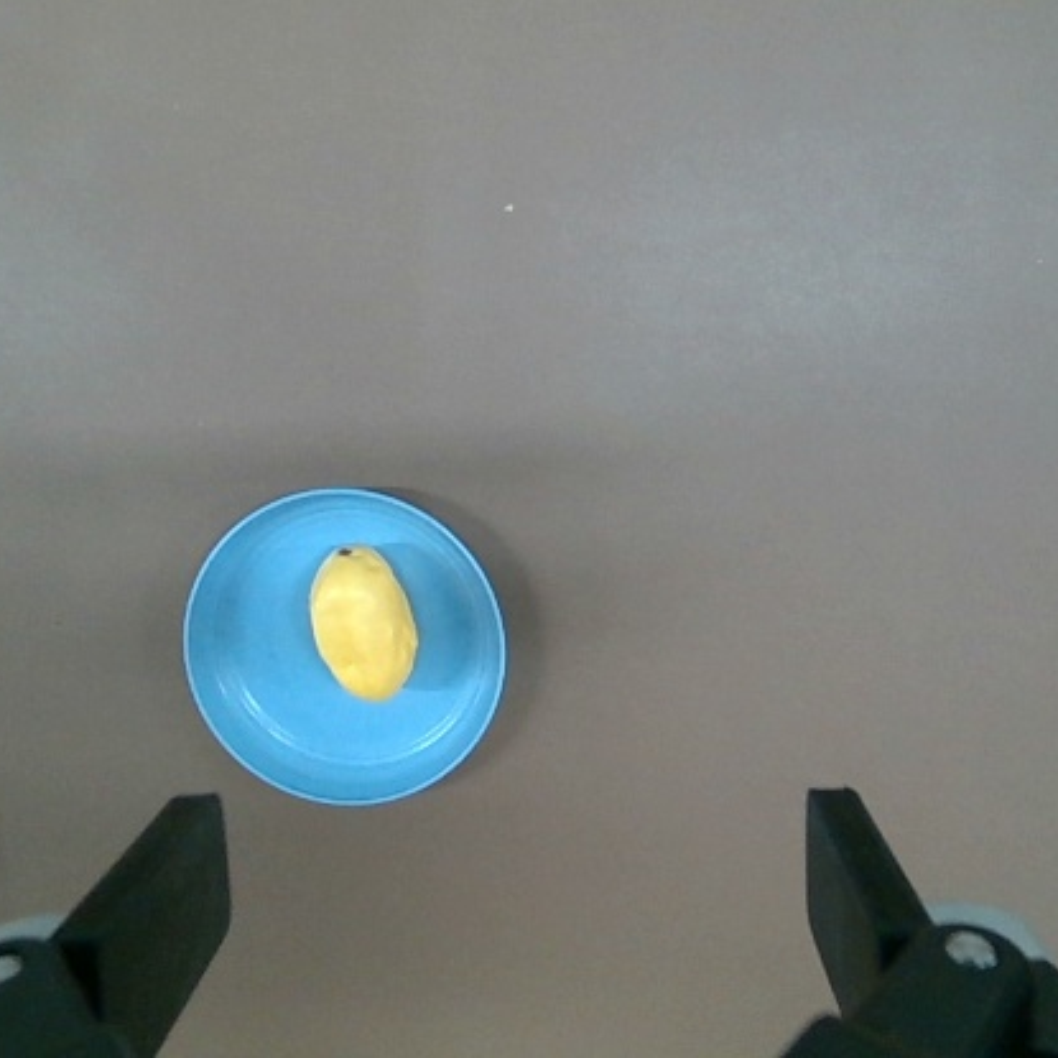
breadth of the blue plate:
19.6 centimeters
